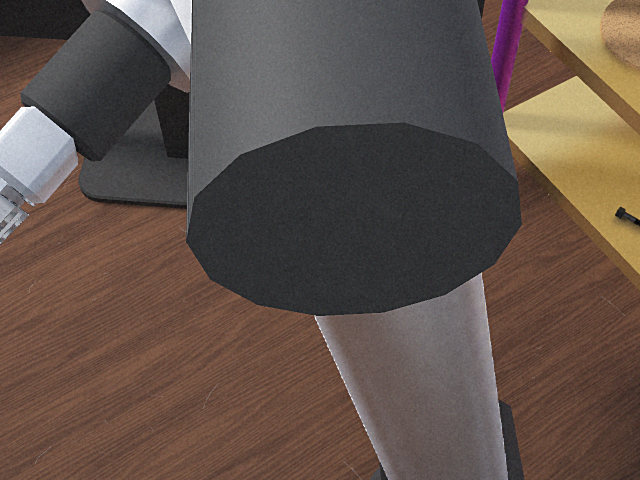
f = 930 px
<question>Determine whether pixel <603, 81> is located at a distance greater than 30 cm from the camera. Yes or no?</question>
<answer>yes</answer>
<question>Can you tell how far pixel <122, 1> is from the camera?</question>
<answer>44.5 cm</answer>
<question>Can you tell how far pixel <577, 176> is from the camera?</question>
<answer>88.7 cm</answer>
